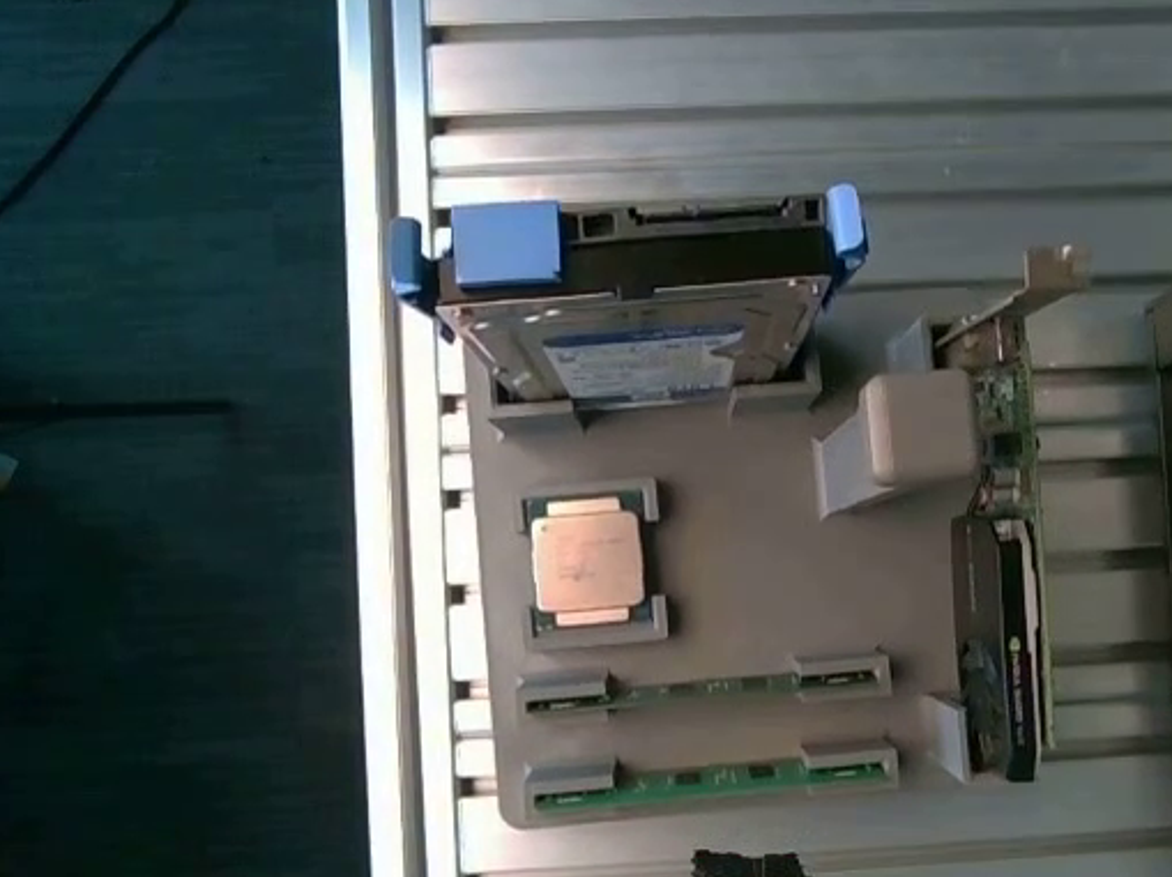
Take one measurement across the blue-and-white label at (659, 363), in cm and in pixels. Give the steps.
Real size ≈ 5.8 cm
Edge pixels: (555, 371), (730, 359)
Size in the image = sqrt((730 - 555)^2 + (371 - 359)^2) = 175 px
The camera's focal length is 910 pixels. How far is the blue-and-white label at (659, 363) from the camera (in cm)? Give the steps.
Distance = focal length * real size / size in the image = 910 * 5.8 / 175 = 30.2 cm
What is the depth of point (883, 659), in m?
0.353
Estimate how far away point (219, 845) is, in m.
1.194
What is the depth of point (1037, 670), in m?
0.304
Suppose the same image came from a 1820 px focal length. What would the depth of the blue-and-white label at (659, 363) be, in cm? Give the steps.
Distance = focal length * real size / size in the image = 1820 * 5.8 / 175 = 60.3 cm
